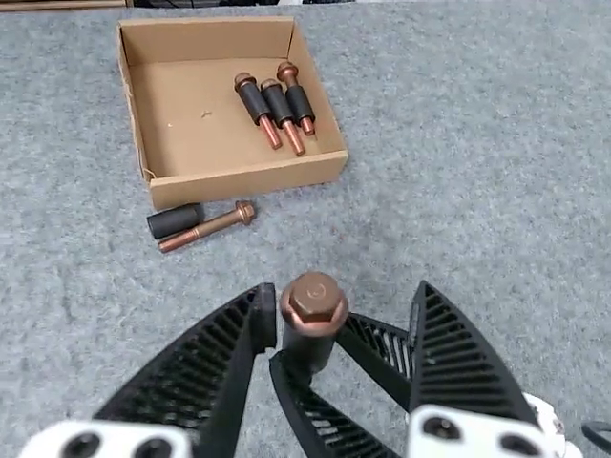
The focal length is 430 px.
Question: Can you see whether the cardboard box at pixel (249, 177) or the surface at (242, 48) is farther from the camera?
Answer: the surface at (242, 48)

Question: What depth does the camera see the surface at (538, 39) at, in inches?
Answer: about 19.7 inches

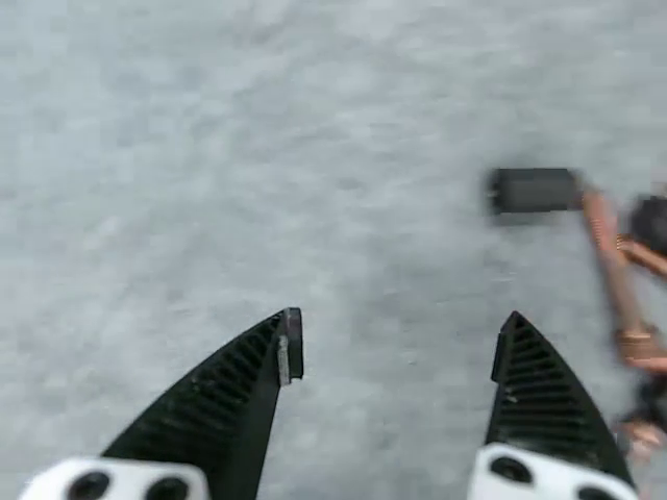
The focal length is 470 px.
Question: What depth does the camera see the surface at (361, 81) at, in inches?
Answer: about 7.2 inches

